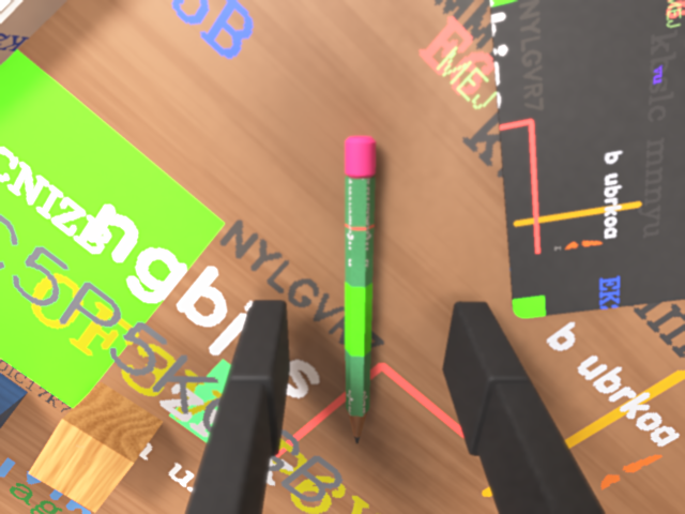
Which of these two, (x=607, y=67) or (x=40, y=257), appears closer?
(x=607, y=67)

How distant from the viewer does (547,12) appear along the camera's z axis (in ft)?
0.284

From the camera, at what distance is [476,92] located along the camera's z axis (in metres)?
0.094

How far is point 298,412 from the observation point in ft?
0.440

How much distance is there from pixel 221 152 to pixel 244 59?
2.3cm

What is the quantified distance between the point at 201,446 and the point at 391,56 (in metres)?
0.136

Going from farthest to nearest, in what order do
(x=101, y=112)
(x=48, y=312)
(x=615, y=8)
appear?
(x=48, y=312), (x=101, y=112), (x=615, y=8)

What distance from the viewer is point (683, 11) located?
0.084 metres

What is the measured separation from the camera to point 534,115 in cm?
9.4

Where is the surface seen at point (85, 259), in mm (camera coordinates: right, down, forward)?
(-76, 1, 122)

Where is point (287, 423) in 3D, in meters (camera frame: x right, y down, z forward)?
(-0.018, 0.055, 0.136)

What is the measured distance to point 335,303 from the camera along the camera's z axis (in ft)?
0.387

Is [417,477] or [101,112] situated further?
[417,477]

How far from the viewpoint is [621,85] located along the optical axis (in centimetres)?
9.0

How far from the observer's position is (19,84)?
0.106 metres

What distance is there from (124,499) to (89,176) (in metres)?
0.125

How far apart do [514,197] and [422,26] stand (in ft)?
0.146
